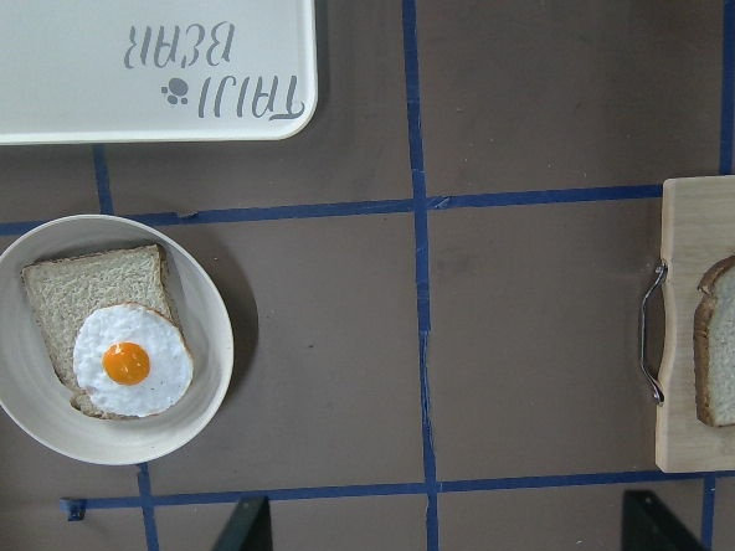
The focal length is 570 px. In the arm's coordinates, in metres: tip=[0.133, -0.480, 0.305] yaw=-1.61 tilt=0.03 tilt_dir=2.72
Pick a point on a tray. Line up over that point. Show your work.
Tray: at (97, 71)
Spot straight below the gripper: (420, 324)
Error right in the image: about -0.241 m
Error up in the image: about 0.199 m
Image right, in the arm's axes = (cos(yaw), sin(yaw)) = (cos(-1.61), sin(-1.61)) = (-0.039, -0.999)
Image up, in the arm's axes = (-sin(yaw), cos(yaw)) = (0.999, -0.039)
Move = error right * image right + error up * image up = -0.241 * (-0.039, -0.999) + 0.199 * (0.999, -0.039) = (0.208, 0.233) m
New position = tip + move = (0.133, -0.480) + (0.208, 0.233) = (0.341, -0.247) m
Length of the move = sqrt(0.208^2 + 0.233^2) = 0.312 m
Lined up to begin with (within 0.02 m)? 0.312 >= 0.02, so no
